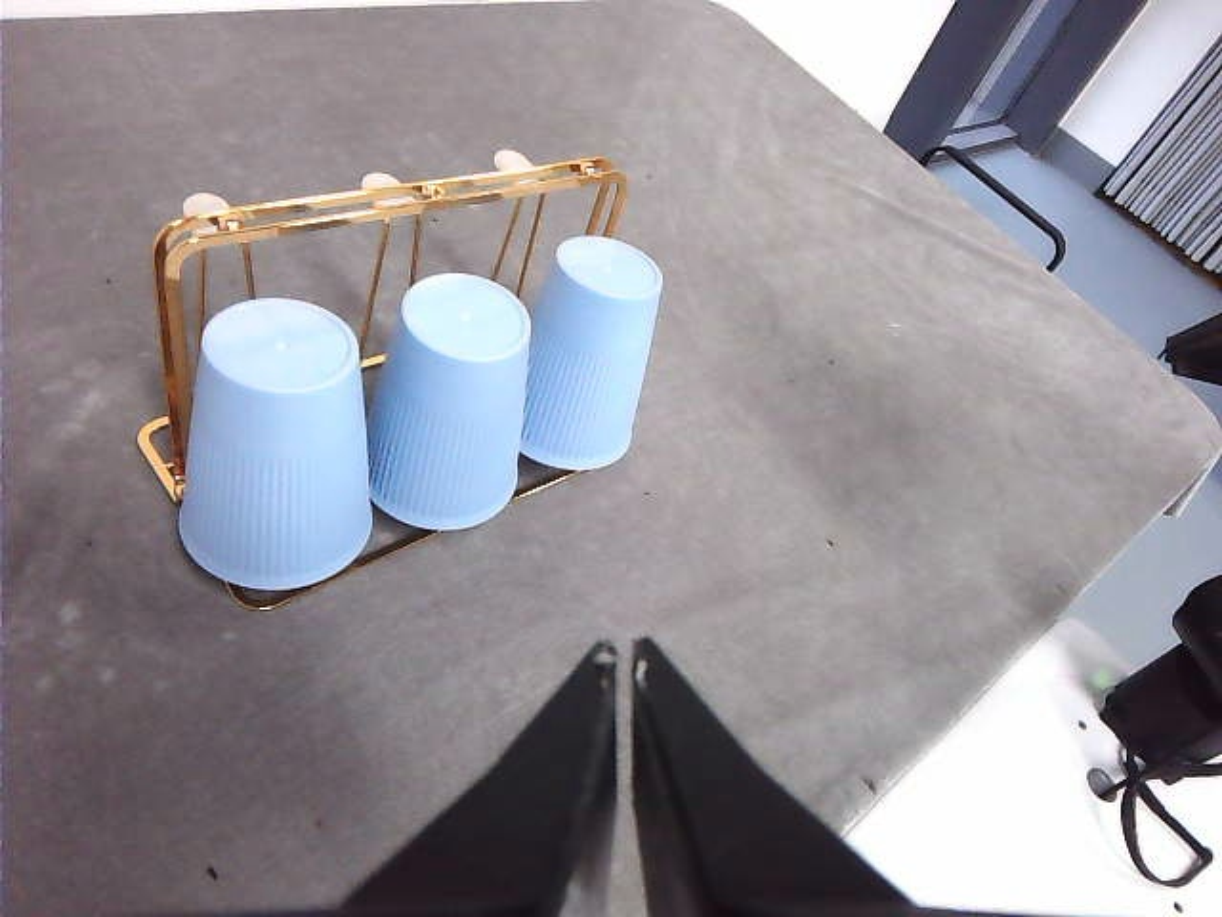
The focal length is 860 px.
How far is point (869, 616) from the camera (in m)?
0.55
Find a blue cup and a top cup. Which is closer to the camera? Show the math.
Blue cup: pixel (277, 516), depth ~ 36.0 cm
Top cup: pixel (596, 310), depth ~ 42.9 cm
Compare the depths: 36.0 < 42.9
Answer: blue cup
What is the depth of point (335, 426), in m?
0.35
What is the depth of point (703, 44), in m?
1.02
